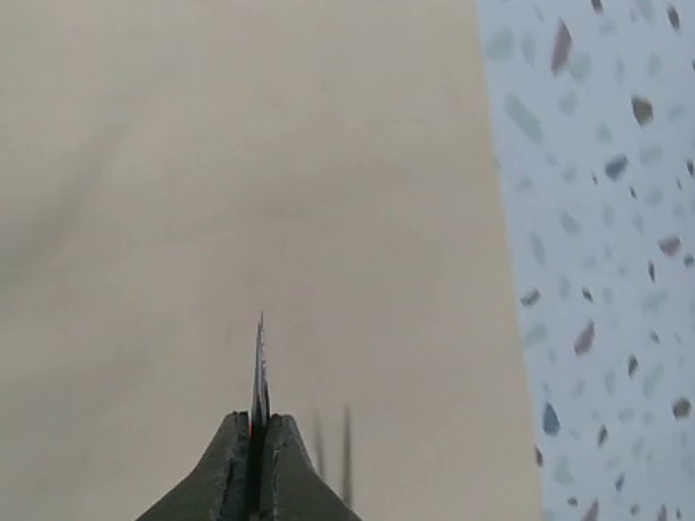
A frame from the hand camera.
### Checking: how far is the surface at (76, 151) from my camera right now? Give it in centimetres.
25 centimetres

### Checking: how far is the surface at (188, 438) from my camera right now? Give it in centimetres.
28 centimetres

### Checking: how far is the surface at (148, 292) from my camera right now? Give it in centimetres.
27 centimetres

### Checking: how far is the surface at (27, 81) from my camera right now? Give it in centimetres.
24 centimetres

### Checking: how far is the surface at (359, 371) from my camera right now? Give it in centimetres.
32 centimetres

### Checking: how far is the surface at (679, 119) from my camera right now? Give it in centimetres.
43 centimetres

